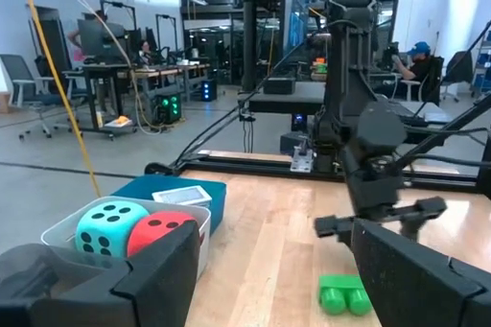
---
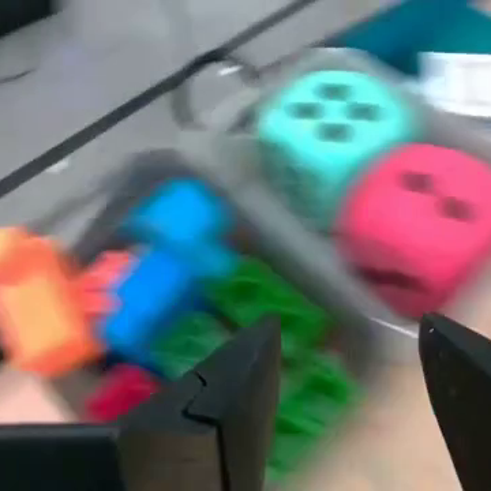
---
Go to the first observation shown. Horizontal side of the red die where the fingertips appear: right
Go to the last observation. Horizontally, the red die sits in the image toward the right.
